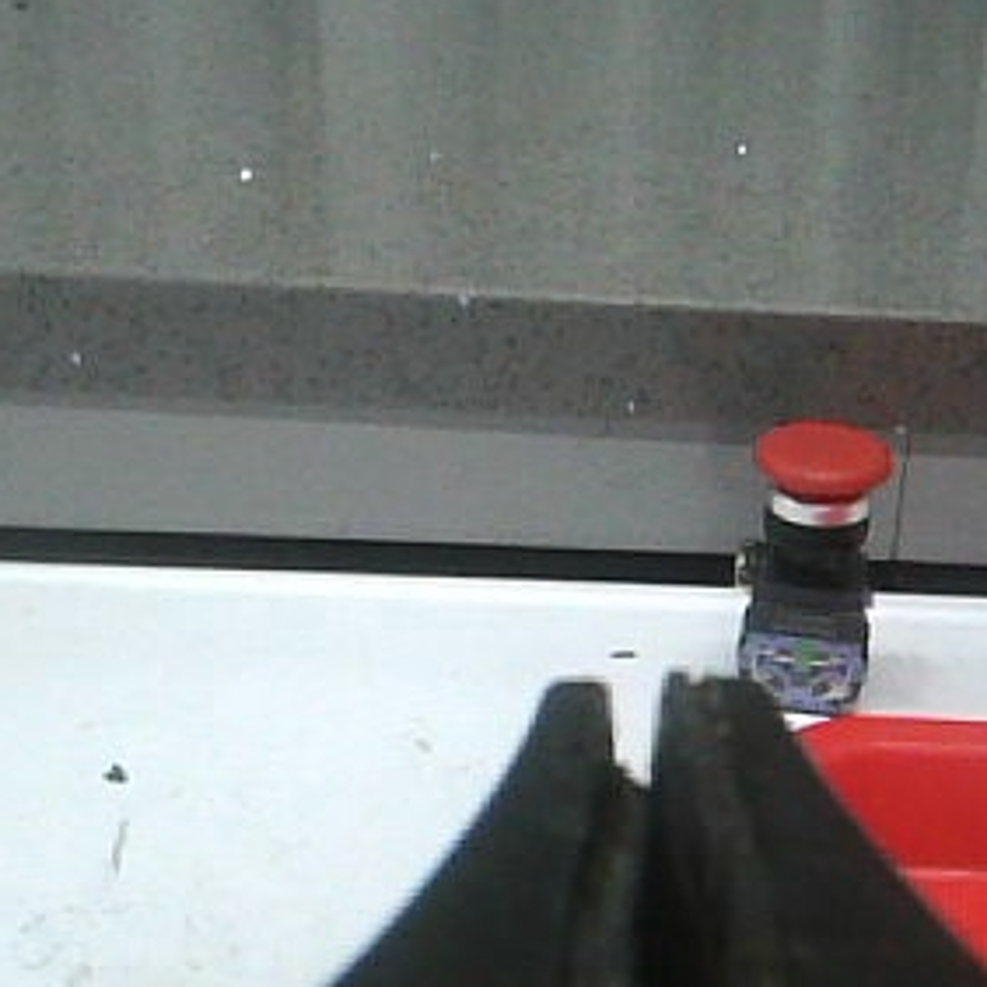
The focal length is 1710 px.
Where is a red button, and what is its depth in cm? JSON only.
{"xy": [813, 456], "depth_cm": 46.8}
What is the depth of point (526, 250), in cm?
55.4
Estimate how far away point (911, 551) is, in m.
0.566
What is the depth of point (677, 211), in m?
0.607
